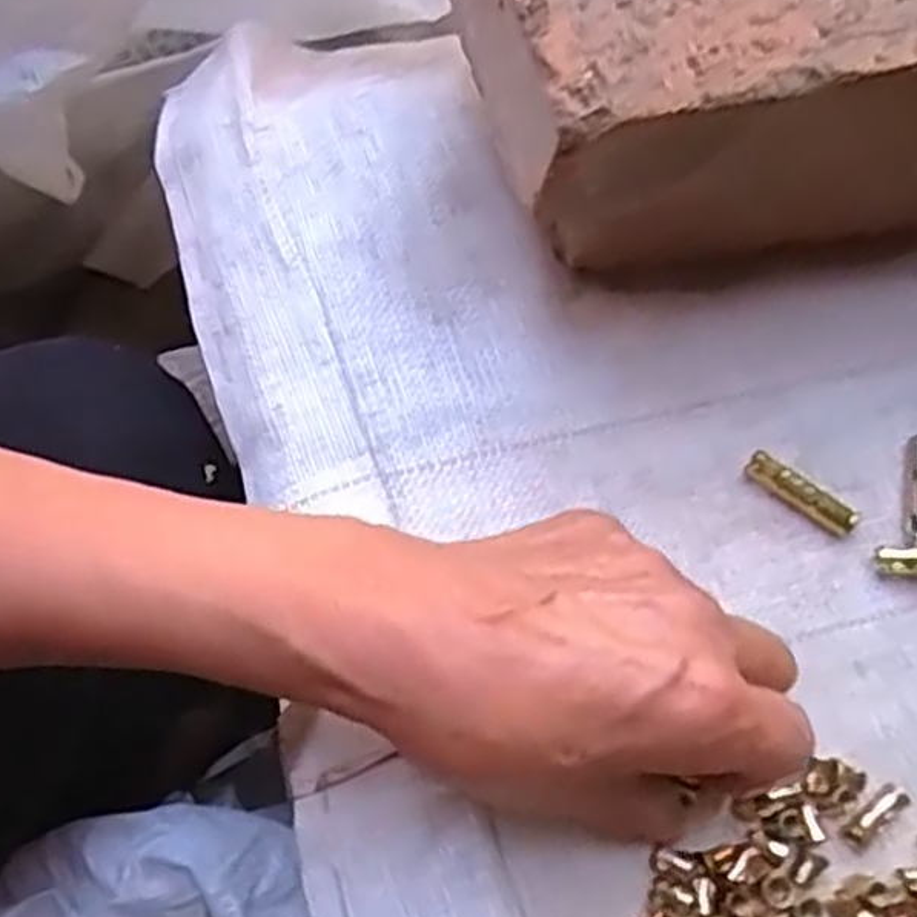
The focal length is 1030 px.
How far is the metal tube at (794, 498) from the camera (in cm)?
34.5
